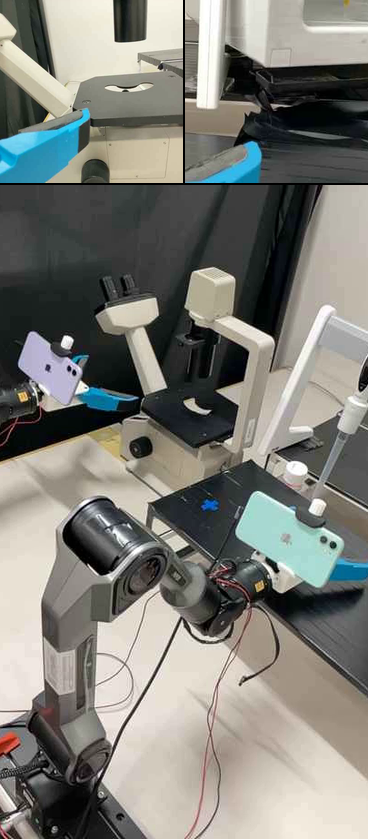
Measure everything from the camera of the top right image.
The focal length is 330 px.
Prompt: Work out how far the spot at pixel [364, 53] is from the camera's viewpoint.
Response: 304 millimetres, roughly.

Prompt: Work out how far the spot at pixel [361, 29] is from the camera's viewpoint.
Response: 296 millimetres, roughly.

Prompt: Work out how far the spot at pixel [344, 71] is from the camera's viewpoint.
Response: 326 millimetres, roughly.

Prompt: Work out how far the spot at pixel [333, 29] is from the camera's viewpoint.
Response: 284 millimetres, roughly.

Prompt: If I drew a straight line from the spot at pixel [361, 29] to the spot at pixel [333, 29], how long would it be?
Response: Just about 28 millimetres.

